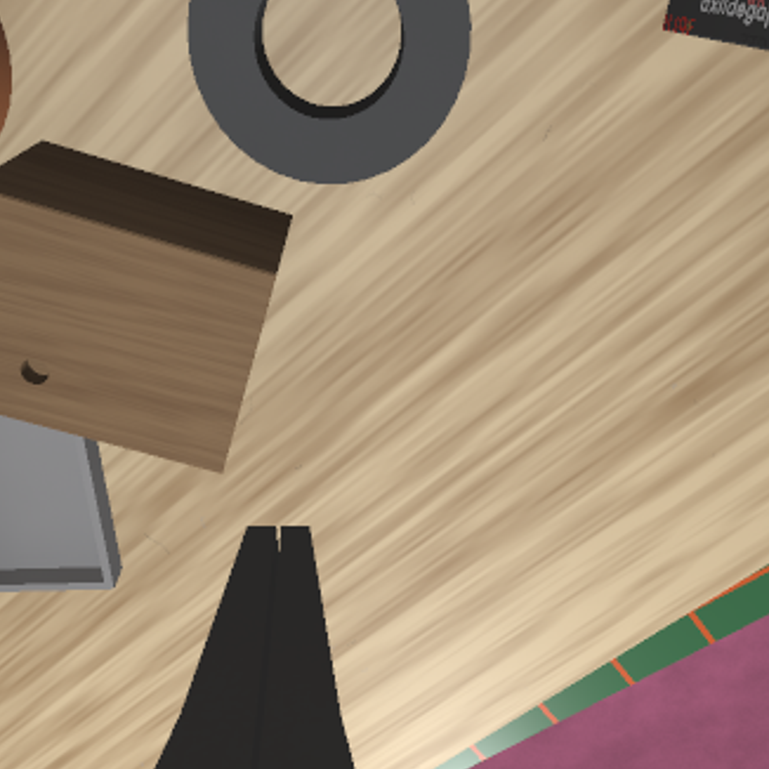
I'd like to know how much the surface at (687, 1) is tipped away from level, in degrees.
about 70°
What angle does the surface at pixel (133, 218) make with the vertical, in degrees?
about 0°
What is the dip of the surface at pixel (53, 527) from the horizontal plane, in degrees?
about 0°
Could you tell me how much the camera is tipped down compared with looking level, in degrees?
about 65°
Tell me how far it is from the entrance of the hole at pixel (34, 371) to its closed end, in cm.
about 0.5 cm
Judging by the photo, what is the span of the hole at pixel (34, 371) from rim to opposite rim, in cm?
about 0.6 cm
